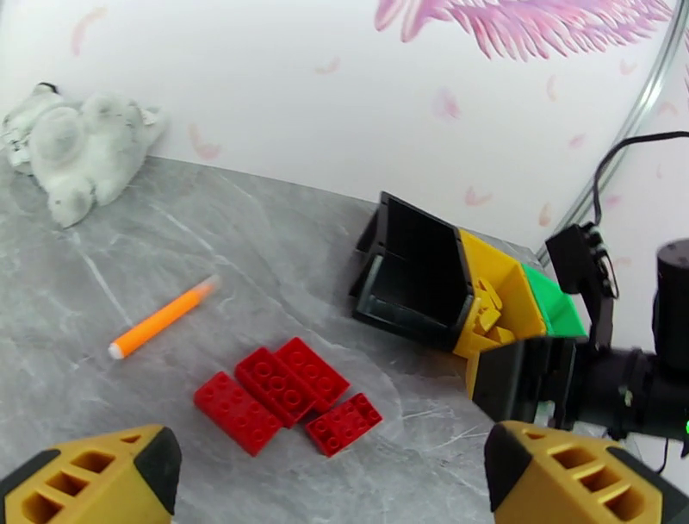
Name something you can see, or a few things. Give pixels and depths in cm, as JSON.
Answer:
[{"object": "orange marker pen", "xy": [160, 320], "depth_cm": 27.9}, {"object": "grey-white plush cat", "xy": [72, 147], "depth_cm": 26.6}]

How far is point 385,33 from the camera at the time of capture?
1.341 ft

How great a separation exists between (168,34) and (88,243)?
27.9cm

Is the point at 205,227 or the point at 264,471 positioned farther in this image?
the point at 205,227

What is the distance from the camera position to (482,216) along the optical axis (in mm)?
679

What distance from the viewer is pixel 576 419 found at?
0.192 meters

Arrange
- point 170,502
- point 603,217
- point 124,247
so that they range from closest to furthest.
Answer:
1. point 170,502
2. point 124,247
3. point 603,217

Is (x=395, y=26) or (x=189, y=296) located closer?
(x=189, y=296)

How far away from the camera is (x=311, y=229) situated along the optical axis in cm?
47.8

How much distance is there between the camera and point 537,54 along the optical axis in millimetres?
446

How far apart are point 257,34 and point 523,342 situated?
17.54 inches

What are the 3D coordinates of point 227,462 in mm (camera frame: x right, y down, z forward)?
(-78, 141, 229)

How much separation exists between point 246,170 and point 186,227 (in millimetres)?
166

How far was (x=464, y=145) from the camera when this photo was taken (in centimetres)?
55.6

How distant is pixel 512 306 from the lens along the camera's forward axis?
461 mm

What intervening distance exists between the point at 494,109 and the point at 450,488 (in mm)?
550

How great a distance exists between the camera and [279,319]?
1.146ft

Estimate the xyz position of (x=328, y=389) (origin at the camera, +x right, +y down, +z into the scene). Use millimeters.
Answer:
(-5, 98, 290)
